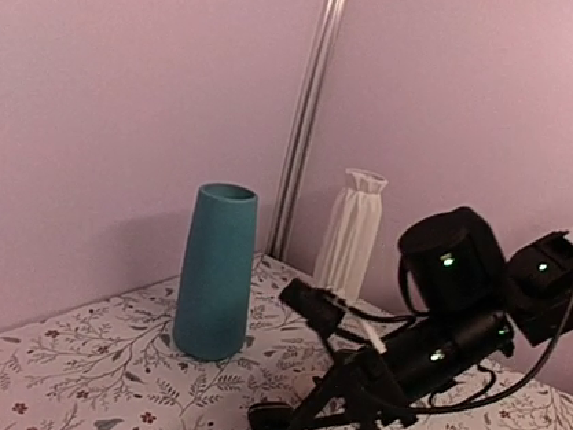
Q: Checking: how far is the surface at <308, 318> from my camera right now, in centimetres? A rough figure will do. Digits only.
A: 36
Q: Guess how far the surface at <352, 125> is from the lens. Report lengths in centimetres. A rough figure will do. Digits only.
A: 88
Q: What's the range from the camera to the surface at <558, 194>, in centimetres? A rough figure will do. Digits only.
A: 67
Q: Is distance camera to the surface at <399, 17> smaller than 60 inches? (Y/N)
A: Y.
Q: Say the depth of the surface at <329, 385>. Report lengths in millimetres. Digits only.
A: 314
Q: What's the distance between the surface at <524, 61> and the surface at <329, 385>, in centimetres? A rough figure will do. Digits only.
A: 64
